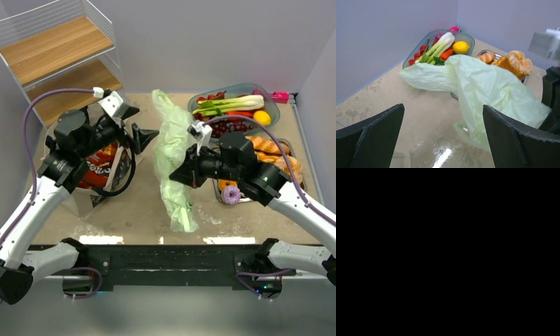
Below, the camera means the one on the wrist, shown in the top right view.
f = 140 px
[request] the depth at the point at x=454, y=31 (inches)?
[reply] 27.7 inches
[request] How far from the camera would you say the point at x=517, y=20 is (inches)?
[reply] 25.1 inches
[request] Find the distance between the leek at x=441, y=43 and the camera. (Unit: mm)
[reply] 605 millimeters
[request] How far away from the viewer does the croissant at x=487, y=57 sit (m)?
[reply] 0.637 meters
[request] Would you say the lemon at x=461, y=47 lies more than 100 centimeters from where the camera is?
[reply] no
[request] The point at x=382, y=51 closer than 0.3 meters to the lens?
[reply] no
